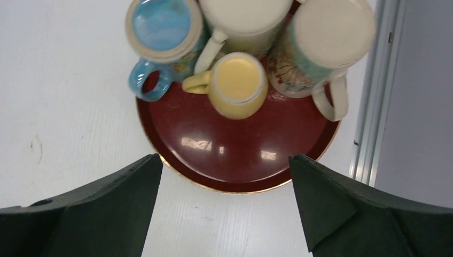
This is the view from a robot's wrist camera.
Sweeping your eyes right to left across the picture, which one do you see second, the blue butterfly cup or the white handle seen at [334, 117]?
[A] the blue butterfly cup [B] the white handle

A

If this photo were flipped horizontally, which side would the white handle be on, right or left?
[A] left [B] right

A

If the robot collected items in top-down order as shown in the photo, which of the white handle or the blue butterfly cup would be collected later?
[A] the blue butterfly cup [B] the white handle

B

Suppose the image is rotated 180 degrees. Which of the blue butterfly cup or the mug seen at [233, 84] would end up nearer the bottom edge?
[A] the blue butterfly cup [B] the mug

A

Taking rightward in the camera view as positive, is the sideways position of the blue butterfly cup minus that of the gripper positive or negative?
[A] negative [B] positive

A

